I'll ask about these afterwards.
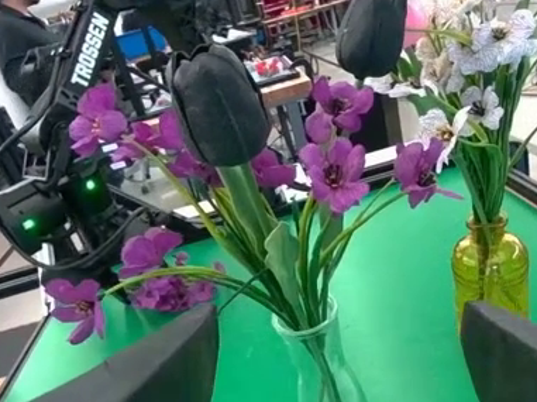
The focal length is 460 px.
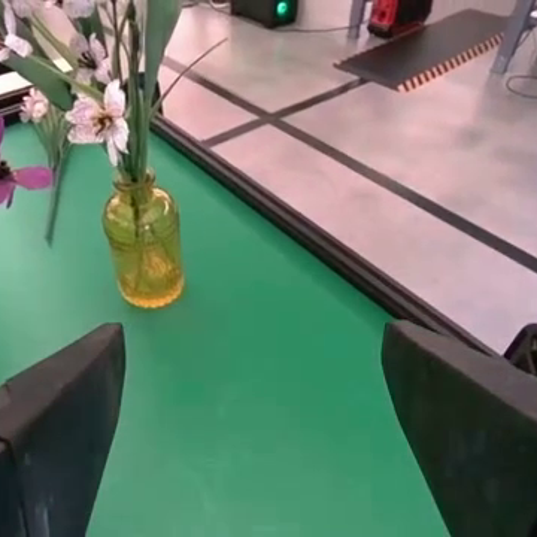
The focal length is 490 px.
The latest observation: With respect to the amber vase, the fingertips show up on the right side of the frame.
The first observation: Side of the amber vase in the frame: right.
